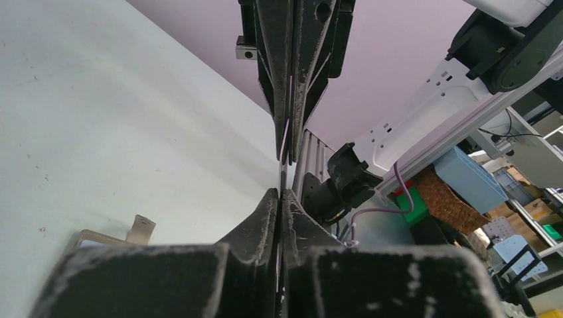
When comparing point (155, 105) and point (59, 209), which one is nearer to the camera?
point (59, 209)

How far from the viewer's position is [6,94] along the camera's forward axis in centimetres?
31.4

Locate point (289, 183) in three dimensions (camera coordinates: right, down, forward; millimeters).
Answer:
(12, 47, 567)

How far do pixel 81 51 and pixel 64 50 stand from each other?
0.96 inches

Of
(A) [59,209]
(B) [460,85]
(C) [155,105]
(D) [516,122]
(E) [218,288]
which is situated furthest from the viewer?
(D) [516,122]

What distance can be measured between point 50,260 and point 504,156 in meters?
1.147

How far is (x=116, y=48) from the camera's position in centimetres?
49.9

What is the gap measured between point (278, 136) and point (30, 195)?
10.24 inches

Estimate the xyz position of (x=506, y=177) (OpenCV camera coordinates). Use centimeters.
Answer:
(295.8, 22.7, 374.2)

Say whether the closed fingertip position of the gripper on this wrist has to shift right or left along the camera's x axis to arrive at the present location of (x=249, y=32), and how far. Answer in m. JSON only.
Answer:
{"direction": "left", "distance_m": 0.023}

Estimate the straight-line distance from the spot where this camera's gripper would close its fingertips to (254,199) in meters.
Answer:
0.328

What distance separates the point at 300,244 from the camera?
0.077 meters

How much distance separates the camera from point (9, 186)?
25.8 centimetres

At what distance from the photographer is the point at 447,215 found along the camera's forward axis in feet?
2.488

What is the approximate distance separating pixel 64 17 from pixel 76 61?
0.117 m

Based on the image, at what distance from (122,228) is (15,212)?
0.283 ft

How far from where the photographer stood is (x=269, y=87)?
0.654 feet

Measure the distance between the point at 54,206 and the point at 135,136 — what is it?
14.7 centimetres

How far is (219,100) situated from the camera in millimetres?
611

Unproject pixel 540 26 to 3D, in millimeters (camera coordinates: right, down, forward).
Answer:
(285, -149, 314)

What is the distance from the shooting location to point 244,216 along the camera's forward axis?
1.409 ft

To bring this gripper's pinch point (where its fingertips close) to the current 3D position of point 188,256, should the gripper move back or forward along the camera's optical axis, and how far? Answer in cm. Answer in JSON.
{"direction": "back", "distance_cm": 11.6}

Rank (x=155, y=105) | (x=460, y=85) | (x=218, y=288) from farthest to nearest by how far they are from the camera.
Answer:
(x=155, y=105) > (x=460, y=85) > (x=218, y=288)

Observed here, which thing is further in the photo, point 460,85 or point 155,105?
point 155,105

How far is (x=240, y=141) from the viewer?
0.557 m

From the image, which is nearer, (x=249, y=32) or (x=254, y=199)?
(x=249, y=32)

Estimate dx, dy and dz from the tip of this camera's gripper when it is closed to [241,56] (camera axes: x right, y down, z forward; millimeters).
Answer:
(-29, -94, 61)
